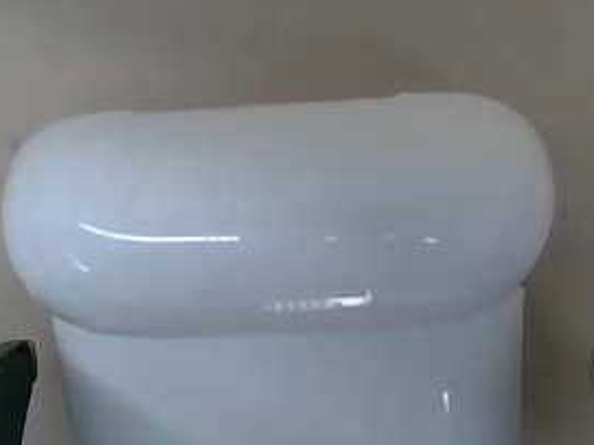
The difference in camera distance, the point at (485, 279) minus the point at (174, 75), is -2.2 centimeters.
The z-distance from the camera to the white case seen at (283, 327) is 8.1 centimeters.
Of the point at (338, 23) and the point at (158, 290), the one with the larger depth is the point at (338, 23).
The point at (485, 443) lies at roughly 8.9 centimeters from the camera.
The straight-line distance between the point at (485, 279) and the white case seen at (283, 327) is 1.9 centimeters.
